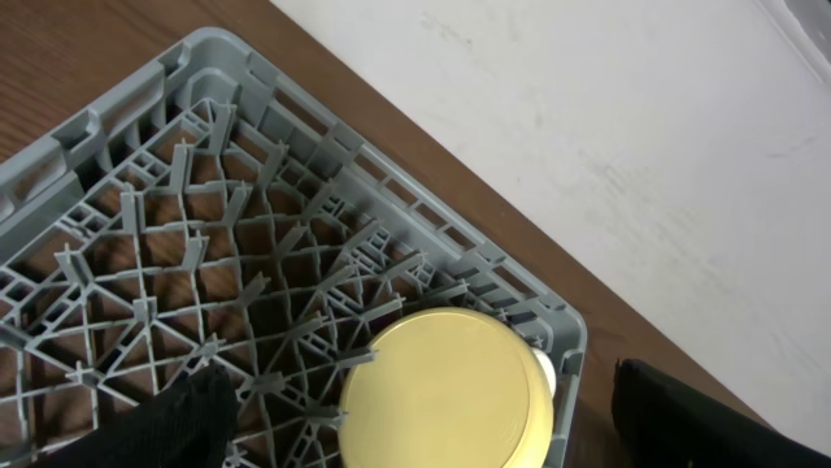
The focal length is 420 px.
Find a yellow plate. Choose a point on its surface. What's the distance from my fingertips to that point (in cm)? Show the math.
Where the fingertips would meet: pixel (414, 384), depth ~ 9.5 cm
Yellow plate: pixel (446, 403), depth ~ 33.5 cm
Ahead = object depth - fingertip depth = 33.5 - 9.5 = 24.0 cm
Right of the fingertips ~ 2.2 cm
Down from the fingertips ~ 10.1 cm
Distance = sqrt(ahead**2 + right**2 + down**2) = sqrt(24.0**2 + 2.2**2 + 10.1**2) = 26.1 cm
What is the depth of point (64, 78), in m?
0.376
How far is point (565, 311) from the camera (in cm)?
47.6
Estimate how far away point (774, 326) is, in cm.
61.2
